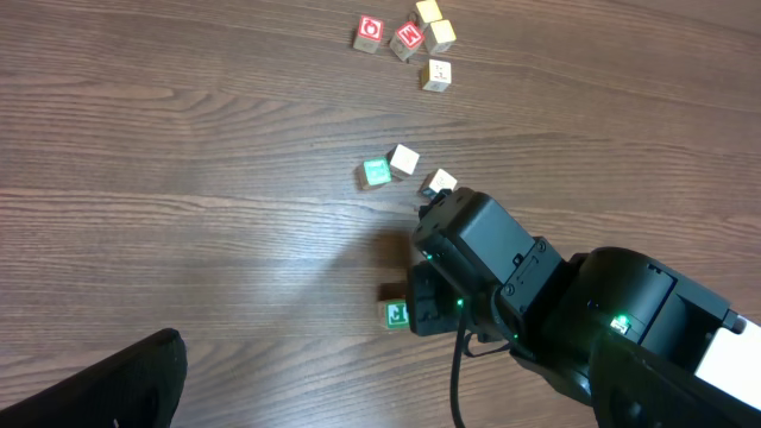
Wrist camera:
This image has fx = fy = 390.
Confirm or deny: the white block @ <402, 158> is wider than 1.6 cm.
yes
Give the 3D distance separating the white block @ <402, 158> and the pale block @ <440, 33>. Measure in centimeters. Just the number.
18.7
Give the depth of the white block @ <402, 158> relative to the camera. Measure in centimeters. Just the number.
47.4
